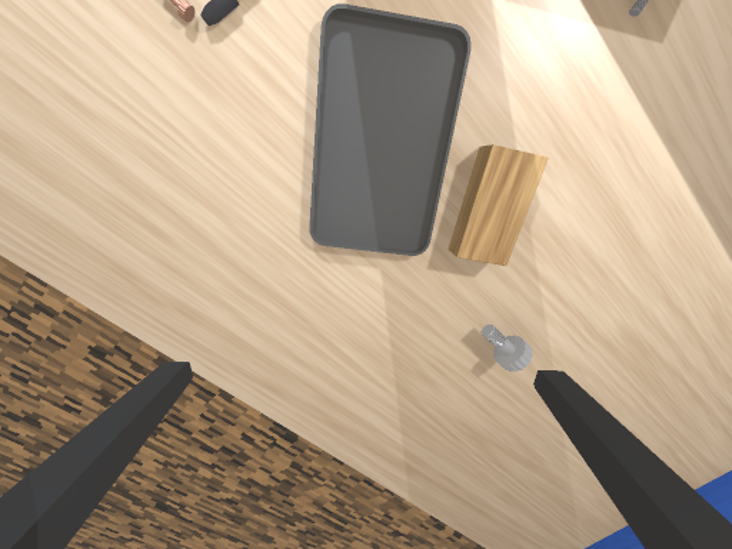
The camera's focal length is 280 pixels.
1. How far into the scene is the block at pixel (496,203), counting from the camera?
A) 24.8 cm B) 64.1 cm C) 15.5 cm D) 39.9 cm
A
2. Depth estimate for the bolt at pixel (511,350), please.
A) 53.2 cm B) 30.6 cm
B
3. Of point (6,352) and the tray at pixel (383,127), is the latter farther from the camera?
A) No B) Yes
A
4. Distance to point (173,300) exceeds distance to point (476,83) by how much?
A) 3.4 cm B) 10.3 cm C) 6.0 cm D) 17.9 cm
C
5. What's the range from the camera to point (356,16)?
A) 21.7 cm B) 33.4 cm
A
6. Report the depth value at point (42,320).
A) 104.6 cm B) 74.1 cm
A
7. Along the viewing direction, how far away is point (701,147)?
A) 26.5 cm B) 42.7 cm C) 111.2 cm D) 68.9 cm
A
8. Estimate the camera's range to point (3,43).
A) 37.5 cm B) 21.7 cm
B
